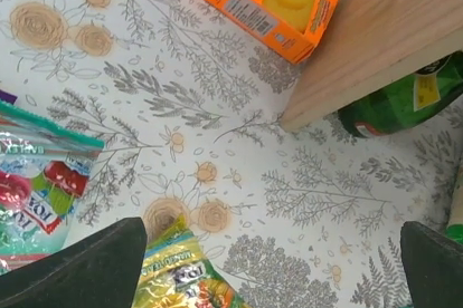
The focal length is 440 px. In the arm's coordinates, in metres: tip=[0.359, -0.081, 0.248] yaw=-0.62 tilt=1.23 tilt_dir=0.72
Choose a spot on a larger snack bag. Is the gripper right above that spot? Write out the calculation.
Larger snack bag: at (7, 173)
Spot straight below the gripper: (112, 270)
Error right in the image ≈ -0.079 m
Error up in the image ≈ 0.055 m
Image right, in the arm's axes = (cos(yaw), sin(yaw)) = (cos(-0.62), sin(-0.62)) = (0.814, -0.581)
Image up, in the arm's axes = (-sin(yaw), cos(yaw)) = (0.581, 0.814)
Move = error right × image right + error up × image up = -0.079 × (0.814, -0.581) + 0.055 × (0.581, 0.814) = (-0.032, 0.091) m
Goal = tip + move = (0.359, -0.081) + (-0.032, 0.091) = (0.327, 0.010) m
Distance to move = √((-0.032)² + 0.091²) = 0.096 m
Lined up (within 0.02 m)? 0.096 ≥ 0.02, so no
